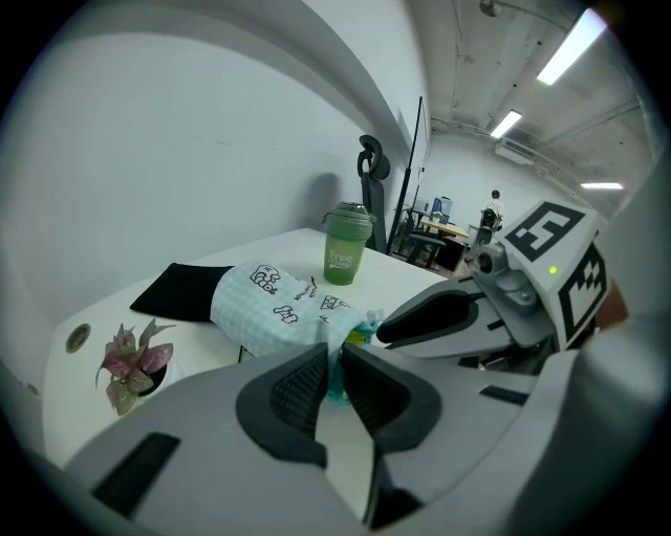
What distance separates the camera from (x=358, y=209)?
10.16 inches

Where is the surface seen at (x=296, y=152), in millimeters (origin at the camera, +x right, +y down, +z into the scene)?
(-147, -440, 523)

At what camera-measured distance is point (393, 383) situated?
0.061m

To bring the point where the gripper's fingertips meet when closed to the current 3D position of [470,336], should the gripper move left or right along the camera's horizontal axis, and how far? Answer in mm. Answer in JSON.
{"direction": "right", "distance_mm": 84}

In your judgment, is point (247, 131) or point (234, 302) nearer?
point (234, 302)

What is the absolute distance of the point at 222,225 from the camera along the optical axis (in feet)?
1.321

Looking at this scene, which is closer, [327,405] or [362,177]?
[327,405]

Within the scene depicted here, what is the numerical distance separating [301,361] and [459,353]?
98 millimetres

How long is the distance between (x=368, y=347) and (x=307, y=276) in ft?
0.807

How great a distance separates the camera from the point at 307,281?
12.38 inches

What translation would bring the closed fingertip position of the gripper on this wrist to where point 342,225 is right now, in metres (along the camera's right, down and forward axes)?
(0.005, -0.120, 0.144)

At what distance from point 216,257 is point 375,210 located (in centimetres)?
59.2

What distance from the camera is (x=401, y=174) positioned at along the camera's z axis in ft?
6.421

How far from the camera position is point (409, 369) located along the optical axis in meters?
0.067

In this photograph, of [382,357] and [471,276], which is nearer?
[382,357]

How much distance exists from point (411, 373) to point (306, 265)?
1.081 ft

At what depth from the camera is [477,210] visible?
320.8cm

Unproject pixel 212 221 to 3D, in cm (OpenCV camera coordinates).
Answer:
(-34.2, -12.6, 37.1)

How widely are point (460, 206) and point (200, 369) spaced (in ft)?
16.909

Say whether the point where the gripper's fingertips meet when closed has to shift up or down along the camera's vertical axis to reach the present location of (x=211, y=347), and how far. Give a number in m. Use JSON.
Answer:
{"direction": "down", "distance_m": 0.049}

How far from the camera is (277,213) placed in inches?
22.21

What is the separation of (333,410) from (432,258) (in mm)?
2394

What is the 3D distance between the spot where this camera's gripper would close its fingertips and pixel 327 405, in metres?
0.087

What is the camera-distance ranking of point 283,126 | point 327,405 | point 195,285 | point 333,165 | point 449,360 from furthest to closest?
point 333,165, point 283,126, point 195,285, point 327,405, point 449,360

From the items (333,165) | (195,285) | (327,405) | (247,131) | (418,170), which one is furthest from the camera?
(418,170)

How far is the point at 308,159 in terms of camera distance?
591 mm

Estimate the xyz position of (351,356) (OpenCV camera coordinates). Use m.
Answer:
(0.011, 0.057, 0.091)
